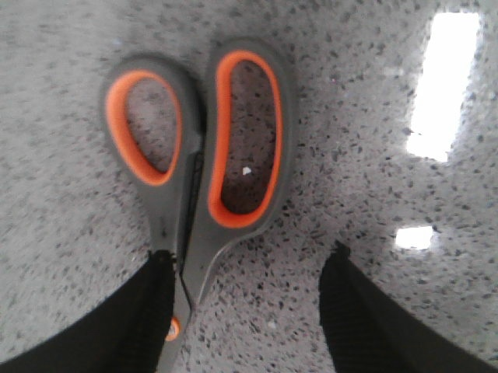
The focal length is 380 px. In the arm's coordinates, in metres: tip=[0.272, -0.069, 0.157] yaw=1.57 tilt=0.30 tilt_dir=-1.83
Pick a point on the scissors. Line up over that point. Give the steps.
Scissors: at (198, 148)
Where the gripper would land: (275, 228)
Error right in the image: about -0.030 m
Error up in the image: about 0.031 m
Image right, in the arm's axes = (cos(yaw), sin(yaw)) = (cos(1.57), sin(1.57)) = (0.001, 1.000)
Image up, in the arm's axes = (-sin(yaw), cos(yaw)) = (-1.000, 0.001)
Move = error right * image right + error up * image up = -0.030 * (0.001, 1.000) + 0.031 * (-1.000, 0.001) = (-0.031, -0.030) m
New position = tip + move = (0.272, -0.069) + (-0.031, -0.030) = (0.241, -0.099) m
Distance to move = sqrt((-0.031)^2 + (-0.030)^2) = 0.043 m
Lined up before the move (within 0.02 m)? 0.043 >= 0.02, so no
